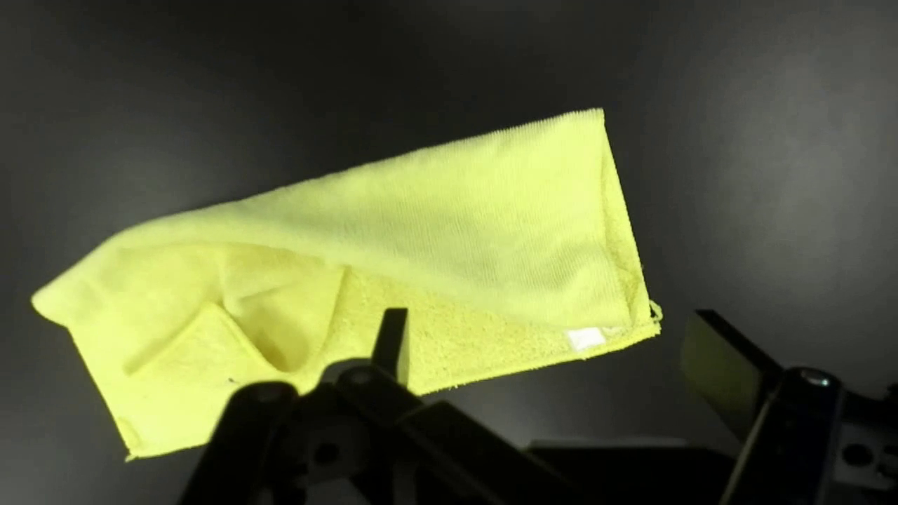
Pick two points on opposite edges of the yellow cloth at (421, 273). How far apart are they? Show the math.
True span: about 35.7 cm
Edges: (82, 357), (629, 222)
Apparent span = sqrt((629 - 82)^2 + (357 - 222)^2) = 563 px
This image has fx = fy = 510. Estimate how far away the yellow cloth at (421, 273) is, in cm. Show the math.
Depth = focal length * true span / apparent span = 510 * 35.7 / 563 = 32.3 cm
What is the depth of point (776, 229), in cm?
30.0
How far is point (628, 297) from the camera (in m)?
0.311
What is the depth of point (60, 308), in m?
0.322
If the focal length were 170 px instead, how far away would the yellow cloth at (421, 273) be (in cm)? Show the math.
Depth = focal length * true span / apparent span = 170 * 35.7 / 563 = 10.8 cm
